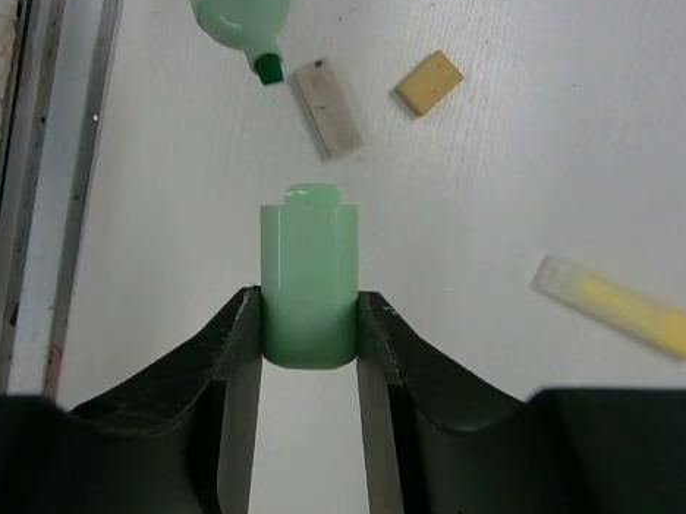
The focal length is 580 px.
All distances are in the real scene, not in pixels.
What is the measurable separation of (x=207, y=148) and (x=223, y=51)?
5.5cm

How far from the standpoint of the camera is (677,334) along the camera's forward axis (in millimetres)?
361

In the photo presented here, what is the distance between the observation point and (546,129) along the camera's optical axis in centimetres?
34.8

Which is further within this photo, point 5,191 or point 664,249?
point 664,249

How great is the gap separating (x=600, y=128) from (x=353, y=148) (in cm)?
15.3

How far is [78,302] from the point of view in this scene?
32.5 cm

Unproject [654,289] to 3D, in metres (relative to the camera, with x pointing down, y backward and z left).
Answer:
(0.020, -0.372, -0.194)

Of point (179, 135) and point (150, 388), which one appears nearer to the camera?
point (150, 388)

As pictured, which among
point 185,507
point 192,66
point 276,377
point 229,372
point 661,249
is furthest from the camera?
point 661,249

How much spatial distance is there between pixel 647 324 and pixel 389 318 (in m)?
0.30

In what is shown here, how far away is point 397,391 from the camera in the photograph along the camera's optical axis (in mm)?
82

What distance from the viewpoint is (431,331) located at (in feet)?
1.17

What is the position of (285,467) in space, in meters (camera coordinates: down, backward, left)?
(0.127, -0.355, 0.035)

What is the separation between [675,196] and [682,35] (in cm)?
9.8

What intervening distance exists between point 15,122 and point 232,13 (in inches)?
10.29

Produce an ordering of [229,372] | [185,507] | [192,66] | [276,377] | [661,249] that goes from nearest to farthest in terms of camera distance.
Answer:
1. [185,507]
2. [229,372]
3. [192,66]
4. [276,377]
5. [661,249]

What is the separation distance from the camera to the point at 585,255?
36.3cm

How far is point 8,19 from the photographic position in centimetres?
29.7

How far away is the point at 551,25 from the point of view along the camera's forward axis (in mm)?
339

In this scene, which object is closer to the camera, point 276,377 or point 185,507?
point 185,507

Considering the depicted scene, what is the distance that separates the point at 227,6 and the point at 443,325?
0.27 meters

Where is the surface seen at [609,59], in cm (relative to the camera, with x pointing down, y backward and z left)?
(-11.9, -34.7, -16.0)

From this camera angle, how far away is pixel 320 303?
0.14 meters
